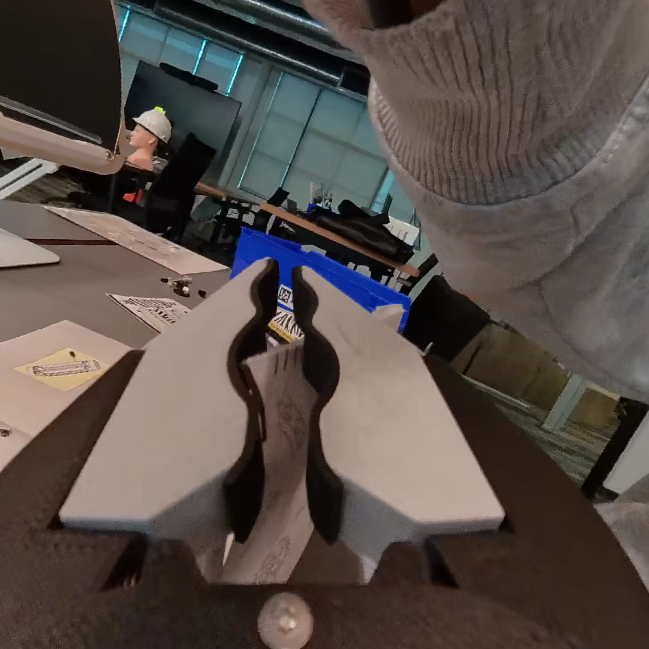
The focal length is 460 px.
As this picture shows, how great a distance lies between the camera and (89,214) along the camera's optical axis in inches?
33.79

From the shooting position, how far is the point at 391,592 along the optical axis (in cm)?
5.5

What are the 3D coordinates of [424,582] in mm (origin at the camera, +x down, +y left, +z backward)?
(32, -12, -60)

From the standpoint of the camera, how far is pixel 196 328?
0.100 metres

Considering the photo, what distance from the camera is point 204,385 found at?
0.086 meters

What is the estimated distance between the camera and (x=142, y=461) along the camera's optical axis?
0.071 metres

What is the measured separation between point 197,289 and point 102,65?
318mm

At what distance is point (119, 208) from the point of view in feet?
8.131

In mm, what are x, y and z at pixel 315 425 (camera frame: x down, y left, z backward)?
(17, 2, -80)

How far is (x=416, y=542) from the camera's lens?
0.065m

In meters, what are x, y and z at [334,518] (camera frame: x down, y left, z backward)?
(0.032, -0.001, -0.077)

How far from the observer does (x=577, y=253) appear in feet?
0.682

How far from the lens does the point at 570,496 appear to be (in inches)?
2.82
